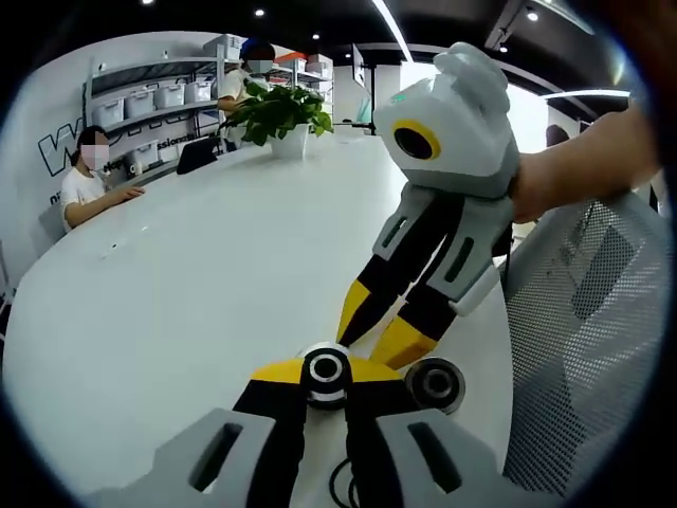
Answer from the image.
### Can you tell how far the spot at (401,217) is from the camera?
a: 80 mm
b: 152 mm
b

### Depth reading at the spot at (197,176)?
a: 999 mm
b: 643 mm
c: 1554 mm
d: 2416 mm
b

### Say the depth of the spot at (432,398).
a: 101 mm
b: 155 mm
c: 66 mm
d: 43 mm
a

